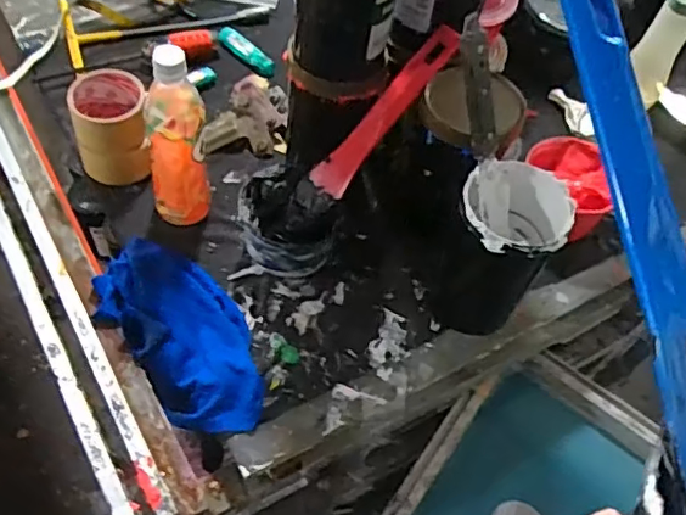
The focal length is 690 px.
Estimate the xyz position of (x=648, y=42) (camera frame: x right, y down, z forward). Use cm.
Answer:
(40.0, -28.2, 95.4)

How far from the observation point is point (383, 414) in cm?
70.9

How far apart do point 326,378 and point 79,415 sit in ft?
0.806

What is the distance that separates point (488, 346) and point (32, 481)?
116.6 cm

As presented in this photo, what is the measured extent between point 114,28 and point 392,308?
588 mm

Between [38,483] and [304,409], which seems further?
[38,483]

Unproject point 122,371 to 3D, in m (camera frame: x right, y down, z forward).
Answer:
(-0.228, 0.118, 0.689)

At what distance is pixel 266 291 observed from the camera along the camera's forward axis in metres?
0.761

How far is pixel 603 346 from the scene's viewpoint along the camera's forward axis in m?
0.920

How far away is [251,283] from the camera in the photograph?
76.7 centimetres

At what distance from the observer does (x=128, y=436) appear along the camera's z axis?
614 mm

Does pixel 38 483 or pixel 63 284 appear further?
pixel 38 483

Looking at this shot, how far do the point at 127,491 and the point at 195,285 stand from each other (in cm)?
22.5

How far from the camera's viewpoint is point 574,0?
0.886 ft

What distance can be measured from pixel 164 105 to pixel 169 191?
94mm

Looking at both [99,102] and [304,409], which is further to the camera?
[99,102]

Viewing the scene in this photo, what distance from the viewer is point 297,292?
769 millimetres

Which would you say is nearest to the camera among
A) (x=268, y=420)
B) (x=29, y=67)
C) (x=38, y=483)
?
(x=268, y=420)

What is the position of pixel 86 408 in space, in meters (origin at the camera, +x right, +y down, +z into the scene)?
(-0.248, 0.146, 0.643)

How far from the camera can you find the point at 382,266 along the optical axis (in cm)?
82.0

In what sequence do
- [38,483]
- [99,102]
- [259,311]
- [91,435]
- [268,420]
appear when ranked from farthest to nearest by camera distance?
[38,483]
[99,102]
[259,311]
[268,420]
[91,435]

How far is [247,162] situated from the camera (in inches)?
34.52

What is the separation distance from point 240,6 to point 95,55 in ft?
0.739
